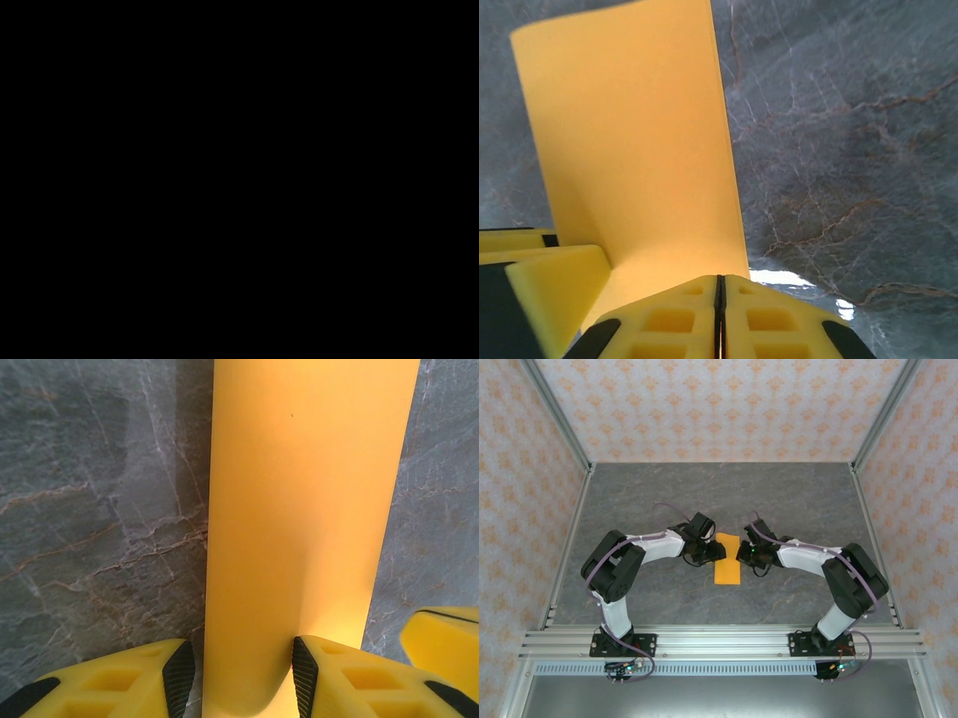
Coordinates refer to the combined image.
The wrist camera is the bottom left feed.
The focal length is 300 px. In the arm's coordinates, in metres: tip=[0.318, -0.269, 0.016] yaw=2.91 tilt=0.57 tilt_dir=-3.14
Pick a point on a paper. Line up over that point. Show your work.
Paper: at (308, 493)
Where the gripper would land: (239, 648)
Offset right in the image ≈ 0.022 m
Offset up in the image ≈ 0.048 m
Image right, in the arm's axes = (cos(yaw), sin(yaw)) = (cos(2.91), sin(2.91)) = (-0.973, 0.230)
Image up, in the arm's axes = (-sin(yaw), cos(yaw)) = (-0.230, -0.973)
Move = offset right × image right + offset up × image up = 0.022 × (-0.973, 0.230) + 0.048 × (-0.230, -0.973) = (-0.032, -0.042) m
New position = tip + move = (0.318, -0.269) + (-0.032, -0.042) = (0.286, -0.311) m
Length of the move = √((-0.032)² + (-0.042)²) = 0.053 m
Lined up to begin with (within 0.02 m)? 0.053 ≥ 0.02, so no
